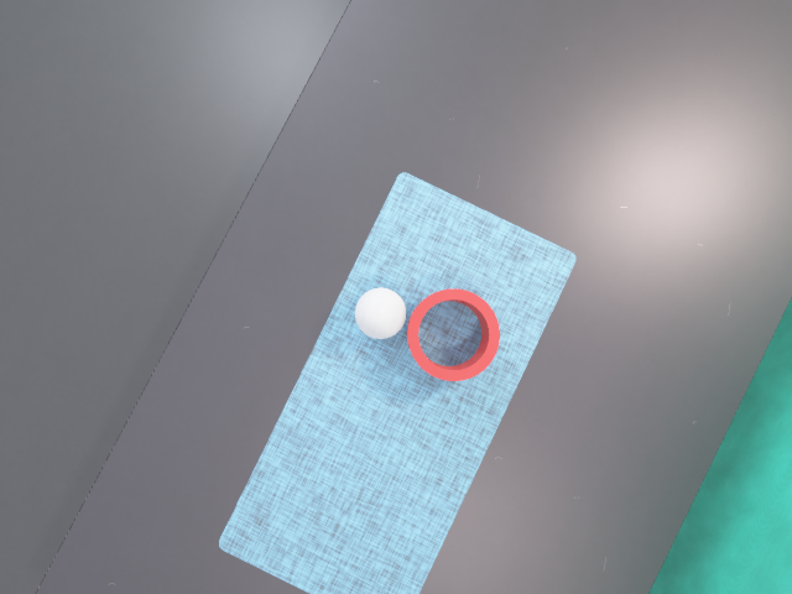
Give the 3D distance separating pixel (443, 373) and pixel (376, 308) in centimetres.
9.9 centimeters

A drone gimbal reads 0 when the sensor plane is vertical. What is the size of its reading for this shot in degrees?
88 deg

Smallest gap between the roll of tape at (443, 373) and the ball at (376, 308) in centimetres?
0.5 centimeters

